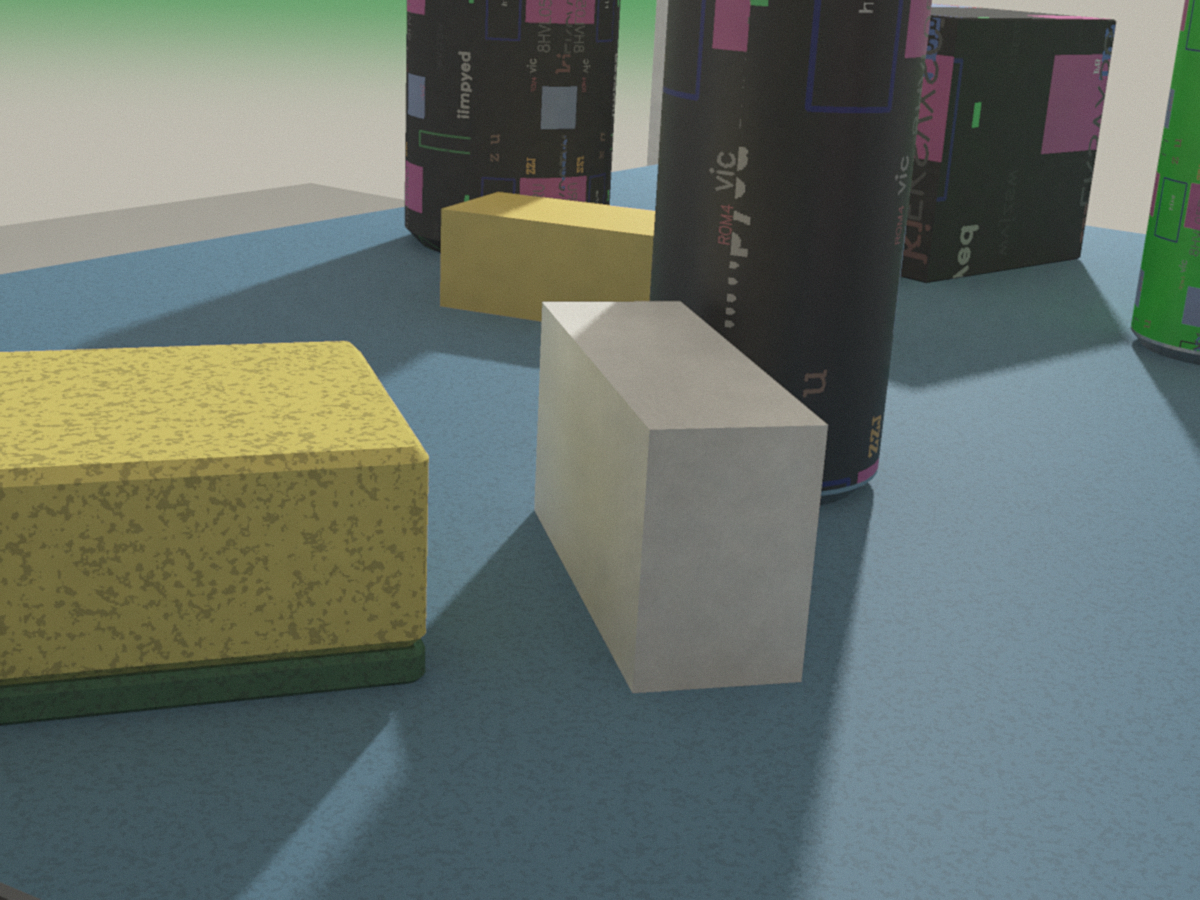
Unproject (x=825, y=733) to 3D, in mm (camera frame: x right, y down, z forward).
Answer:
(34, 43, 233)

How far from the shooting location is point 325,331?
44.3 centimetres

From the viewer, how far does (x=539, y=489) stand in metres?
0.310

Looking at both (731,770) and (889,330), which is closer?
(731,770)

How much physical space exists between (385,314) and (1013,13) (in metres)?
0.278

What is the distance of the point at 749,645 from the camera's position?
24.4 cm

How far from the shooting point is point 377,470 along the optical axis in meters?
0.227

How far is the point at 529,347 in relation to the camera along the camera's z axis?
43.8 centimetres

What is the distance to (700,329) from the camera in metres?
0.288

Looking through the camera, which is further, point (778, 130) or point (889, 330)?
point (889, 330)

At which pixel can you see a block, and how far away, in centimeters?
[677,494], 23.2 centimeters

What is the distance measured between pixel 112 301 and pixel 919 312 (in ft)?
0.838

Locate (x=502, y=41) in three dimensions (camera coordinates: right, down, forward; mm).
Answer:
(-33, -138, 518)

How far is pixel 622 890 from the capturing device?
0.630ft

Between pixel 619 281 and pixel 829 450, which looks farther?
pixel 619 281

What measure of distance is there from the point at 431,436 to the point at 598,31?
0.228 meters

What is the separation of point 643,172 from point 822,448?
0.550 meters

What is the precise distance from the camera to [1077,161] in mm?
587
